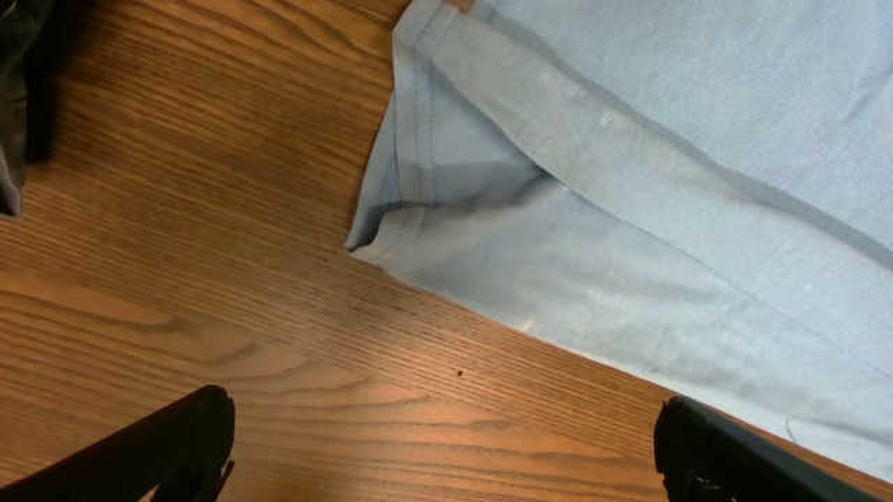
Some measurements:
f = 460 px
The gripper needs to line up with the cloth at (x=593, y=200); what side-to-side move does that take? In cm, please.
6.4 cm to the right

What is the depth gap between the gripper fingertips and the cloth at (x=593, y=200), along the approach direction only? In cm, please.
roughly 11.6 cm

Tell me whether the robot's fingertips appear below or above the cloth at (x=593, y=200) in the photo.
below

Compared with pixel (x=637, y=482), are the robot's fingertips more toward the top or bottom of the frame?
top

